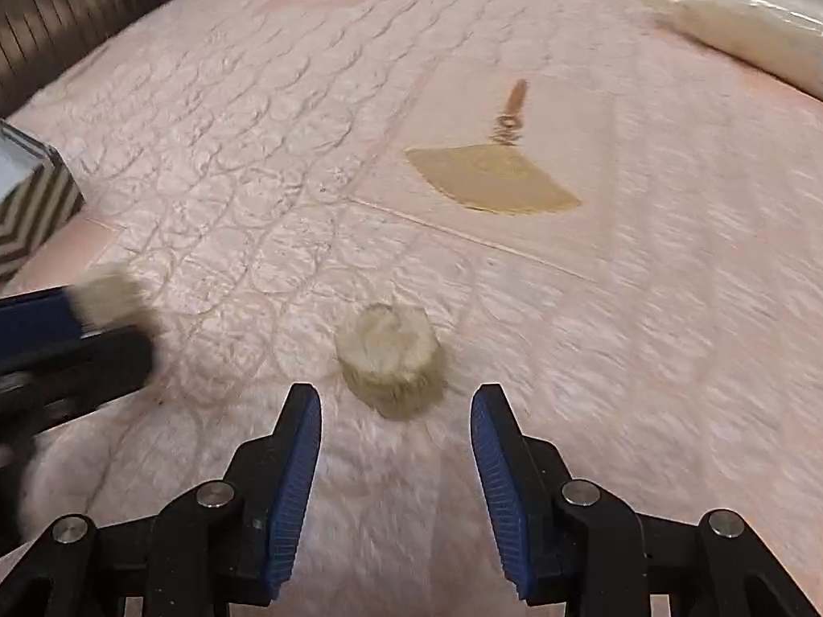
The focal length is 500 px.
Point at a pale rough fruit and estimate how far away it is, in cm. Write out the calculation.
Position in the image: (390, 355)
Opposite edges: (373, 304), (410, 416)
Apparent size = sqrt((410 - 373)^2 + (416 - 304)^2) = 118 px
Actual size ≈ 3.4 cm
Depth = focal length * actual size / apparent size = 500 * 3.4 / 118 = 14.4 cm
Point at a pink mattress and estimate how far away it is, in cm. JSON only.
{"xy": [766, 314], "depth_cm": 13.9}
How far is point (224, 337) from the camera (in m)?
0.16
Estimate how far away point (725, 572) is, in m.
0.05
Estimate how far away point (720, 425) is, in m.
0.12
